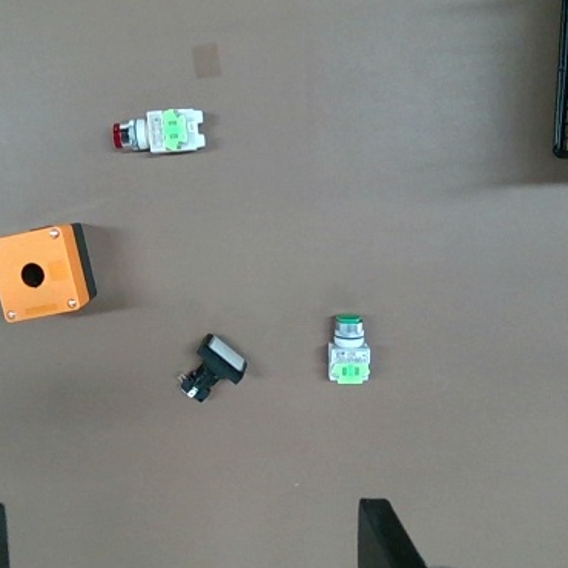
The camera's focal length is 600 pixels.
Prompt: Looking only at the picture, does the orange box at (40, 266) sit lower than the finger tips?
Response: no

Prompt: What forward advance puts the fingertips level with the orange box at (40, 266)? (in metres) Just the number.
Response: 0.368

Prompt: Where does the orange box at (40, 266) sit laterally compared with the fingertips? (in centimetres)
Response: left: 15.3

